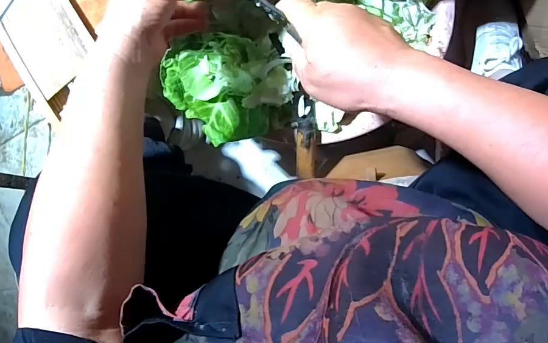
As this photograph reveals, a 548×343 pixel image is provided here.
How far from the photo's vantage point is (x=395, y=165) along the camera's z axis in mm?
522

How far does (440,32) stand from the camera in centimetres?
44.3

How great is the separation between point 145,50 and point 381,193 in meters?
0.220

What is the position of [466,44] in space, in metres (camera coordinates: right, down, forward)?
(0.337, -0.230, 0.578)

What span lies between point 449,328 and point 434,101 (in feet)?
0.470

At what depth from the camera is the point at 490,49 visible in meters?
0.507

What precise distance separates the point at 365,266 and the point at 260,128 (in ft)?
1.130

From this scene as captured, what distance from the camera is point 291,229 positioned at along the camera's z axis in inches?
10.69

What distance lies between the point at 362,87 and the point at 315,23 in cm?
6.0

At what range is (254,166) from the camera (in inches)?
28.19

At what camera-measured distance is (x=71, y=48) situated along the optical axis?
14.82 inches

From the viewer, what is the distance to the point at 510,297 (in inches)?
5.39

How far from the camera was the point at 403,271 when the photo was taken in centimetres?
16.3

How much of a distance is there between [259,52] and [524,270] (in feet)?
1.290

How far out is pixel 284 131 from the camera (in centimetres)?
51.7

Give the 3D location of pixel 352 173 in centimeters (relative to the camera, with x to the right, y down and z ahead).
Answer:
(11.0, 0.2, 51.7)

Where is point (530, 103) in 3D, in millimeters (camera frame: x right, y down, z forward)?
(159, -43, 192)
